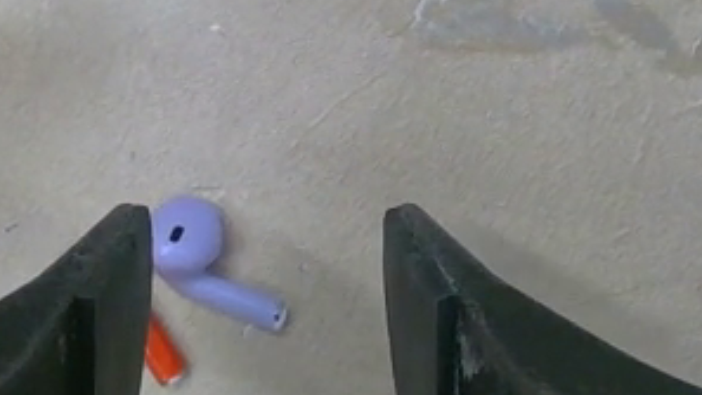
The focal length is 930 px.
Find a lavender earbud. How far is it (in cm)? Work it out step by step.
Position in the image: (187, 221)
Edge pixels: (162, 203), (244, 323)
Size in the image = √((244 - 162)² + (323 - 203)²) = 145 px
Real size ≈ 2.8 cm
Depth = focal length × real size / size in the image = 930 × 2.8 / 145 = 18.0 cm
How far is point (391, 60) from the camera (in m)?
0.19
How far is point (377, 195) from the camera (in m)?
0.18
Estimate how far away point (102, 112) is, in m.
0.19
